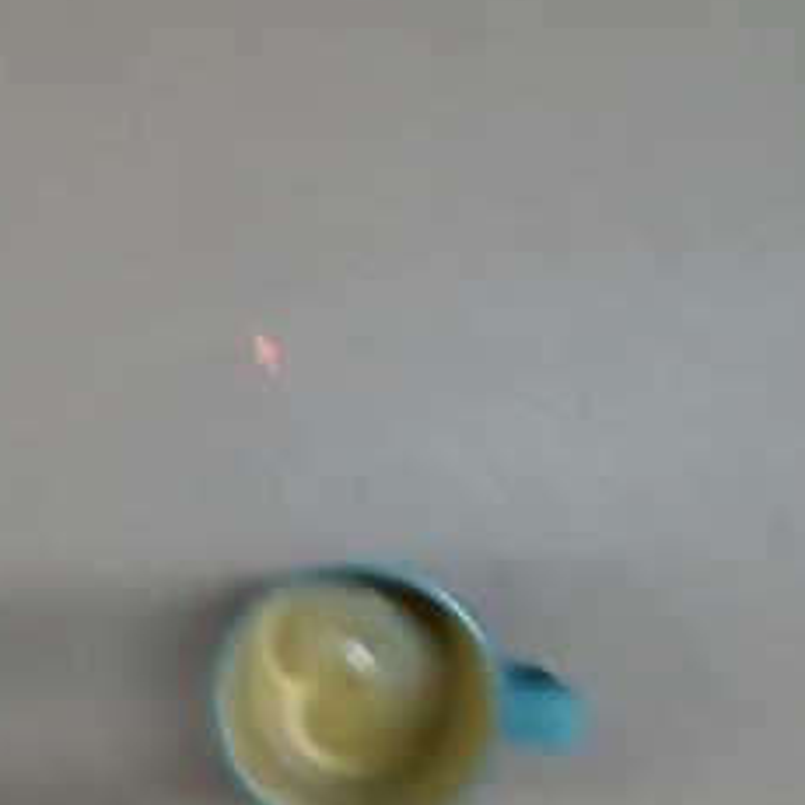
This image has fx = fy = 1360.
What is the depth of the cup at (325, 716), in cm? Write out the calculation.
Actual size ≈ 9.4 cm
Opposite edges: (230, 768), (482, 632)
Size in the image = √((482 − 230)² + (768 − 632)²) = 286 px
Distance = focal length × actual size ÷ size in the image = 1360 × 9.4 ÷ 286 = 44.7 cm
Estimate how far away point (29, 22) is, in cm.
49.0
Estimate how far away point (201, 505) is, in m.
0.485
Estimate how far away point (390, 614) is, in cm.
46.4
